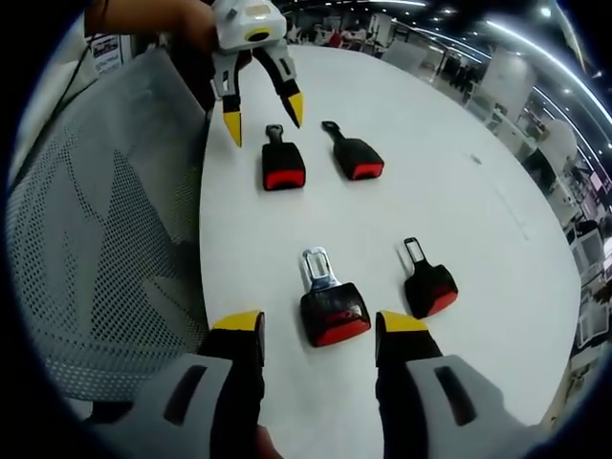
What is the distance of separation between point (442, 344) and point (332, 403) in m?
0.128

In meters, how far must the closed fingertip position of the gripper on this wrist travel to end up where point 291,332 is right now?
0.045

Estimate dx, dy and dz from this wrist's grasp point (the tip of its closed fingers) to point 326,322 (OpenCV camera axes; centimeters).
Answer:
(0.6, 0.7, 1.4)

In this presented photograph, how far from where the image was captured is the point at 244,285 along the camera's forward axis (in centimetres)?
17.2

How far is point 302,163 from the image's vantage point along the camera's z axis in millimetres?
229

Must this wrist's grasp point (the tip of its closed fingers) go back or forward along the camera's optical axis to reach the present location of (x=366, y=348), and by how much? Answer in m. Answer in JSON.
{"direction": "forward", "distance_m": 0.028}

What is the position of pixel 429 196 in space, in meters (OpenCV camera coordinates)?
(0.186, -0.053, 0.281)

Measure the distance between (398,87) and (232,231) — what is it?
0.794 meters

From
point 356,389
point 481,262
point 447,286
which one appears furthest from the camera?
point 481,262

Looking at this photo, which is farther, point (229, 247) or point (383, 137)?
point (383, 137)

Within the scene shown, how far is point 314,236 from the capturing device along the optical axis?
0.212 meters

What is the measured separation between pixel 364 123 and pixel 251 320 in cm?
40.5

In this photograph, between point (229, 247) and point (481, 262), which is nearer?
point (229, 247)

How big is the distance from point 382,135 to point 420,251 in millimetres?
253

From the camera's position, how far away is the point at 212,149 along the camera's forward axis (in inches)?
10.74

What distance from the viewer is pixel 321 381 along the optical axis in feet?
0.440

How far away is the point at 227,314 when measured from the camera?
155mm

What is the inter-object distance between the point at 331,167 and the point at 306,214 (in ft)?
0.308

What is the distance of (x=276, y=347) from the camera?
0.479 ft

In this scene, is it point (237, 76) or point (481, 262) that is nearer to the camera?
point (237, 76)

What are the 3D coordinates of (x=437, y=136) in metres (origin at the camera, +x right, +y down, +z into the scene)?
(0.328, -0.247, 0.419)

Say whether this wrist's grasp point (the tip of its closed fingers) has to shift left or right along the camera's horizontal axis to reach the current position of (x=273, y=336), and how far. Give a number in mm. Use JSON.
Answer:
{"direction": "left", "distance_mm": 36}

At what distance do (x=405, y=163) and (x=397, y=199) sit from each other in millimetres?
105

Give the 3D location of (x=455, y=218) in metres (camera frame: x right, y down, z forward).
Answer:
(0.228, -0.019, 0.265)

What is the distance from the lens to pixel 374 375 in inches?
5.50

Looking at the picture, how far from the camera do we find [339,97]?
432mm

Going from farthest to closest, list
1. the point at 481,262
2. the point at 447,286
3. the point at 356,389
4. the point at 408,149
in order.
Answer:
1. the point at 408,149
2. the point at 481,262
3. the point at 447,286
4. the point at 356,389
